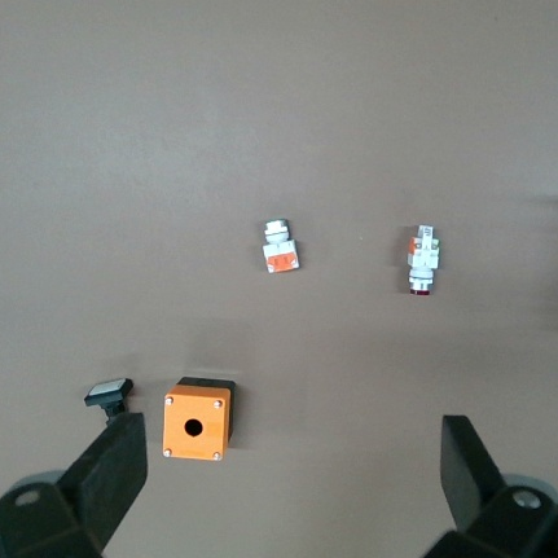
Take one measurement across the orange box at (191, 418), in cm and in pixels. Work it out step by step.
Real span ~ 7.7 cm
Edges: (165, 417), (231, 420)
Span in the image = sqrt((231 - 165)**2 + (420 - 417)**2) = 66 px
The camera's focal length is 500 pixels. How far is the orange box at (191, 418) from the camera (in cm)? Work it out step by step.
Depth = focal length * real span / span in the image = 500 * 7.7 / 66 = 58.3 cm
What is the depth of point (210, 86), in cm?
61.6
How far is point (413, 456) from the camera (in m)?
0.655
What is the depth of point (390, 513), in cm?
66.3
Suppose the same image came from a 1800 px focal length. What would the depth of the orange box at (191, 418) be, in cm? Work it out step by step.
Depth = focal length * real span / span in the image = 1800 * 7.7 / 66 = 210.0 cm
